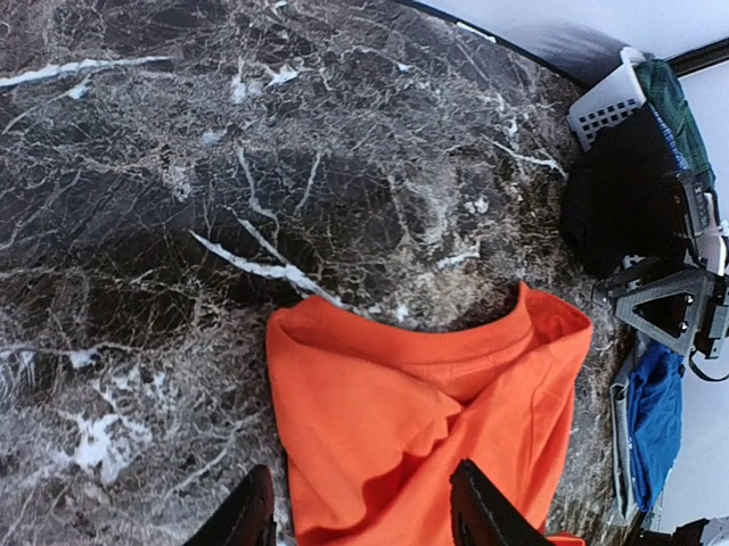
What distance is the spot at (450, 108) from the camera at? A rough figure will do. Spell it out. Two hundred sixty-one millimetres
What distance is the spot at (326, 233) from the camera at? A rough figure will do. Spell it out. One hundred eighty-eight millimetres
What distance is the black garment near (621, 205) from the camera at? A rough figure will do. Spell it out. Three hundred forty-seven millimetres
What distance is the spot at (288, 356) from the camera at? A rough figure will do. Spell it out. One hundred forty-two millimetres
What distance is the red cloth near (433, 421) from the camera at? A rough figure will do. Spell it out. One hundred eighty-three millimetres
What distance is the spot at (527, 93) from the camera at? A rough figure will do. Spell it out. Three hundred forty-four millimetres
